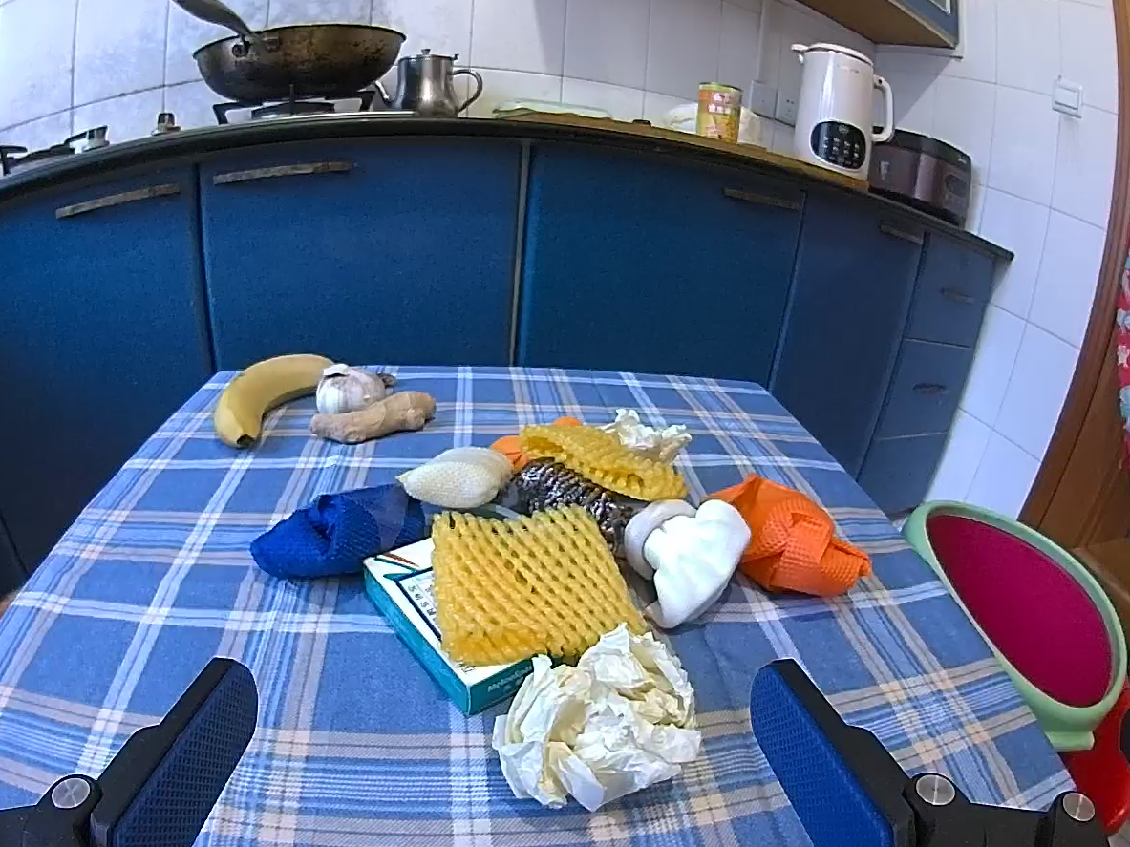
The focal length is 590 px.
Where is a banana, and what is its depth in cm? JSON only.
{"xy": [270, 381], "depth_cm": 44.0}
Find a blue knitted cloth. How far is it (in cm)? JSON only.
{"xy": [323, 540], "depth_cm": 26.7}
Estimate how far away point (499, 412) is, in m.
0.459
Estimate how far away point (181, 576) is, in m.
0.276
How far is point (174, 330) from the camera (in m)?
0.588
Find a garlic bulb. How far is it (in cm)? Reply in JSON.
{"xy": [344, 386], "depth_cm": 42.5}
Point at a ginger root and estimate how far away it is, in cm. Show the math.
Pixel: (403, 412)
Opposite edges: (311, 433), (434, 404)
Apparent size = sqrt((434 - 311)**2 + (433 - 404)**2) = 126 px
Real size ~ 9.3 cm
Depth = focal length * real size / apparent size = 590 * 9.3 / 126 = 43.5 cm
